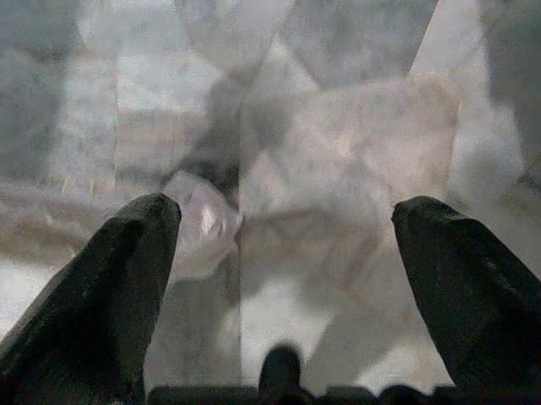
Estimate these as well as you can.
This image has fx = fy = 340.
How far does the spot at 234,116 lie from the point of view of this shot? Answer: 72.5 cm
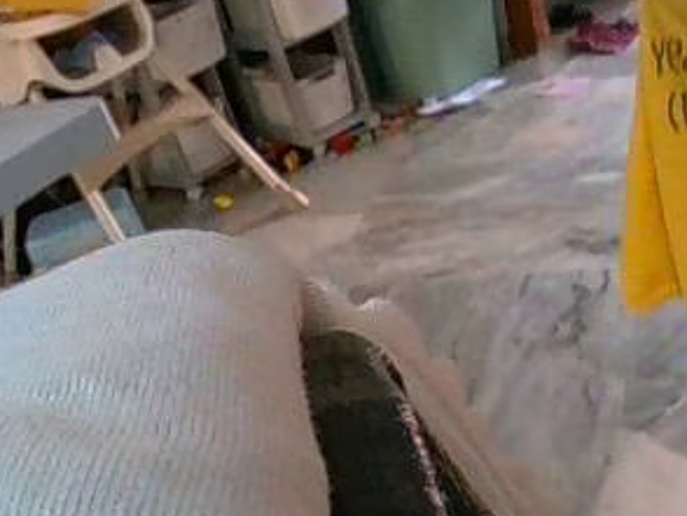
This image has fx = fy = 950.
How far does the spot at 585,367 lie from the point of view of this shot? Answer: 145.5 cm
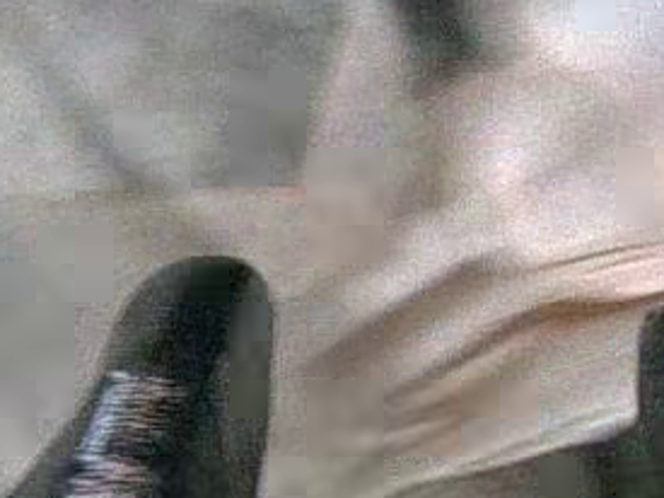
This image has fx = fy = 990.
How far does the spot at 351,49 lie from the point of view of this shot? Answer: 105.6 cm
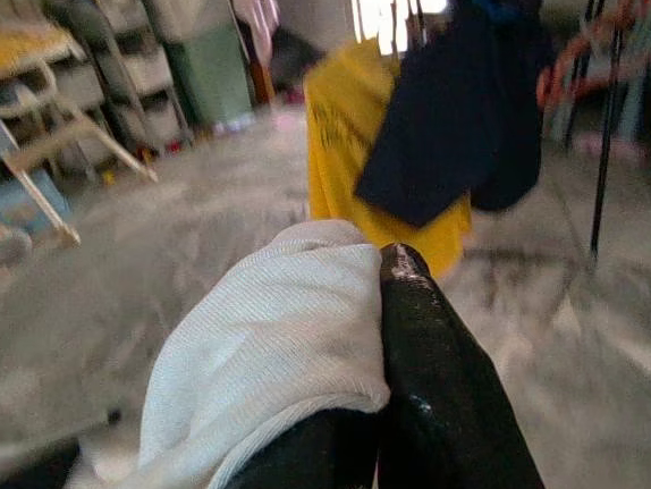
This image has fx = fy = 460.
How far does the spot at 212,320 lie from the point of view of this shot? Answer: 7.8 cm
